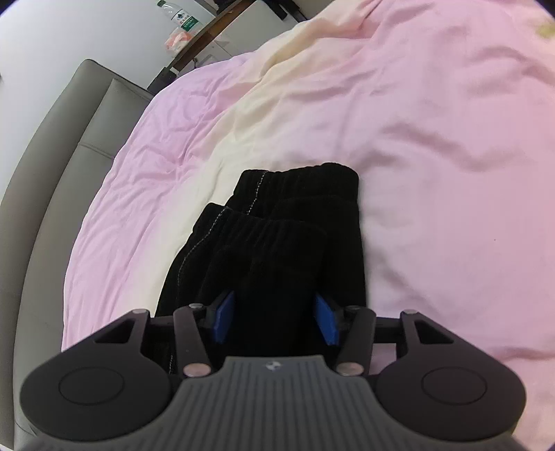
Input: From the camera, how far is pixel 233,286? Give it in m.
Output: About 0.141 m
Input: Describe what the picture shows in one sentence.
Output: A piece of black fabric lies bunched up on a pale pink and cream cloth, seen from just behind a black gripper.
Input: Find the distance between the point at 302,184 and pixel 152,285. Give it in m.
Output: About 0.229 m
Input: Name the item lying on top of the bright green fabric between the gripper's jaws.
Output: Nothing green there; the fabric is black.
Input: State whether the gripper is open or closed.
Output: The gripper is open.
